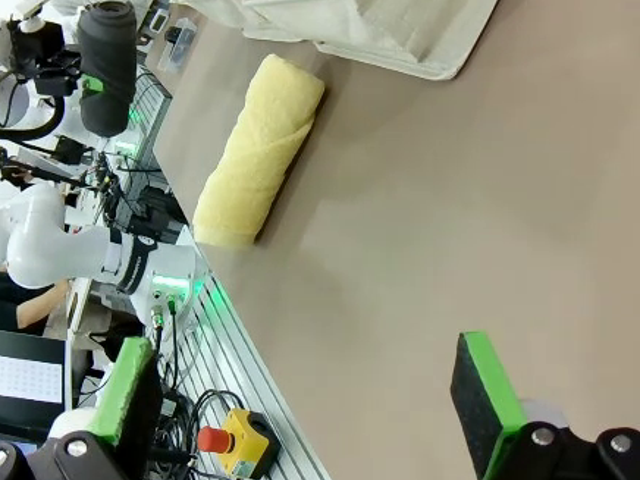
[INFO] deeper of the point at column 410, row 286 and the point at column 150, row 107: The point at column 150, row 107.
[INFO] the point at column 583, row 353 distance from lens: 26.6 centimetres.
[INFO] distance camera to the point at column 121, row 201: 217.3 centimetres.
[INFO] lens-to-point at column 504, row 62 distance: 36.9 centimetres.
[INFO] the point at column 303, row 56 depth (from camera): 65.7 centimetres.
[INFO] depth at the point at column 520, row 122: 34.5 centimetres.
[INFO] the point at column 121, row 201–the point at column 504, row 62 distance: 205.9 centimetres.
